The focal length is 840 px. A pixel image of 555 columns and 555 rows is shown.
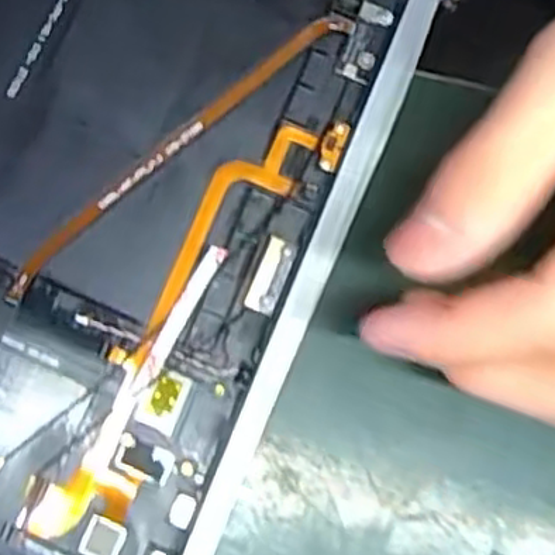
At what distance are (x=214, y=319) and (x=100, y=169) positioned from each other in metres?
0.05

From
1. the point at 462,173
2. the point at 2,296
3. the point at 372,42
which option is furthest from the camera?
the point at 372,42

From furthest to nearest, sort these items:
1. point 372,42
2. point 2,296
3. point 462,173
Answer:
point 372,42 > point 2,296 > point 462,173

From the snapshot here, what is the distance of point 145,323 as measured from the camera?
0.22 meters

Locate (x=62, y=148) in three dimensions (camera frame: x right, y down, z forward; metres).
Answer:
(-0.059, -0.035, 0.226)

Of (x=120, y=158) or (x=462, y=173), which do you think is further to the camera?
(x=120, y=158)

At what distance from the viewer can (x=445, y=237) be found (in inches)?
7.67

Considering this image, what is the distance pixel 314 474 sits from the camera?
231 mm

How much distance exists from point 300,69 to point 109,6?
0.191ft

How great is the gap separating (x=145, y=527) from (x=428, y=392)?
0.270 ft

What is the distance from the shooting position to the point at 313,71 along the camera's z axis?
0.24 metres

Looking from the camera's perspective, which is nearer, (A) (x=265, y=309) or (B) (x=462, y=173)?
(B) (x=462, y=173)

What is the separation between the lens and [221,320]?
22.7 cm

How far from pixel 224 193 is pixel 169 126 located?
2.5 centimetres

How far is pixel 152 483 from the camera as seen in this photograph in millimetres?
219

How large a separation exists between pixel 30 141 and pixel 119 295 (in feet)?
0.16

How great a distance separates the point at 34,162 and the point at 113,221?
1.08 inches

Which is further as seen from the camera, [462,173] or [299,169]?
[299,169]

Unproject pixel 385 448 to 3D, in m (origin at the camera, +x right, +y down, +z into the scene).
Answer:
(0.027, 0.044, 0.235)

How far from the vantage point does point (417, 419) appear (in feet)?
0.78

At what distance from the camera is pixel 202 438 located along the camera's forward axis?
0.22m

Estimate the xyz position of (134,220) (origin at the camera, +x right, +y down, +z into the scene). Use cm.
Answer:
(-3.9, -1.5, 22.7)

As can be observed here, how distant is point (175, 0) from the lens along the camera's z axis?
0.24 m
